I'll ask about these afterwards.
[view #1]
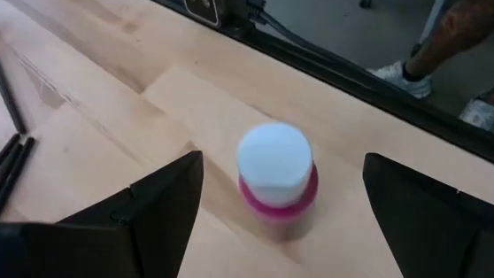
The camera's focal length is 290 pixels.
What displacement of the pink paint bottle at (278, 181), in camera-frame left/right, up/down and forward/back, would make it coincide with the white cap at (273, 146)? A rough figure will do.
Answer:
Left: 0 centimetres; up: 1 centimetre; forward: 1 centimetre.
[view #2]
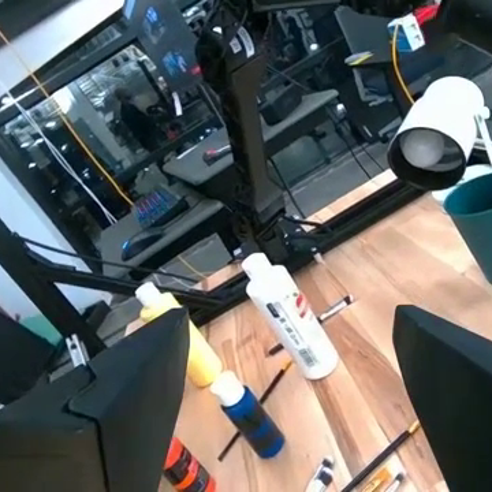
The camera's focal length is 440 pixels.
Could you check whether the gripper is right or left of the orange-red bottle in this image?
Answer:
Right.
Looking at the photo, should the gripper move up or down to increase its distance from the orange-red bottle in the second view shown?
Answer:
Up.
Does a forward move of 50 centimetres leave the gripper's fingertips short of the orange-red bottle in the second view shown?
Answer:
No.
